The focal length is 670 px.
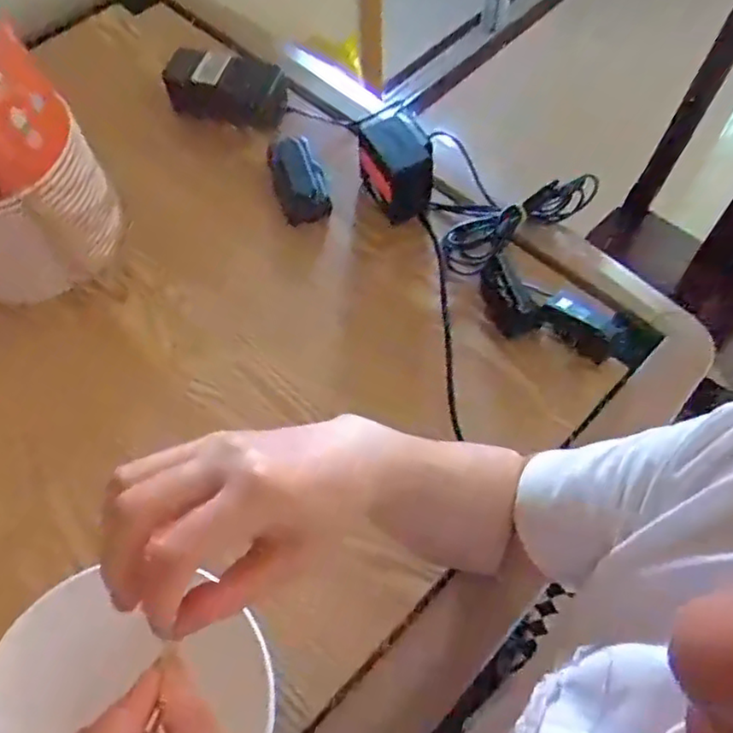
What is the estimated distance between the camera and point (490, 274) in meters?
0.615

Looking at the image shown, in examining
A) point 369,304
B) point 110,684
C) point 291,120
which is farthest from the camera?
point 291,120

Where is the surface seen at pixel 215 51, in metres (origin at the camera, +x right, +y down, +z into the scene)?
(-0.167, -0.349, 0.740)

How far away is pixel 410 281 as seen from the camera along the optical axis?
0.646 meters

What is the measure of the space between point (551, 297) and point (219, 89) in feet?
1.371

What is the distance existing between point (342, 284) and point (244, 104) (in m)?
0.237

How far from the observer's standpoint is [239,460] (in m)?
0.267

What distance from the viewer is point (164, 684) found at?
25.3 cm

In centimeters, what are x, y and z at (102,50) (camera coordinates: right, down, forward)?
(-30.3, -36.1, 76.4)

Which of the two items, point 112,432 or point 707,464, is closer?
point 707,464

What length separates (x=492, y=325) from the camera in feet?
2.005

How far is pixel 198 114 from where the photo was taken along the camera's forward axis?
2.455 ft

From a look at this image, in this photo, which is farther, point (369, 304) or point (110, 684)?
point (369, 304)

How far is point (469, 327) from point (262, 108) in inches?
13.16

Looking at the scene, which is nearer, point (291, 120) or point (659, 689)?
point (659, 689)

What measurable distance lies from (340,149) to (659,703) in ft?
1.895

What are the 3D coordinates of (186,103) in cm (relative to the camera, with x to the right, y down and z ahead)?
(-20.1, -29.3, 74.4)

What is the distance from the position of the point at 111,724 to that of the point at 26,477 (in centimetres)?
37.3

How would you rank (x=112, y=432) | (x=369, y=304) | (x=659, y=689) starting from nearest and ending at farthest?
(x=659, y=689) < (x=112, y=432) < (x=369, y=304)

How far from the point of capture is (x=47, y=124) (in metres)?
0.542

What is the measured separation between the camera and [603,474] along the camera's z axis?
1.247 feet

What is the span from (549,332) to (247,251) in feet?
0.994

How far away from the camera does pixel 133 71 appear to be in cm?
76.0
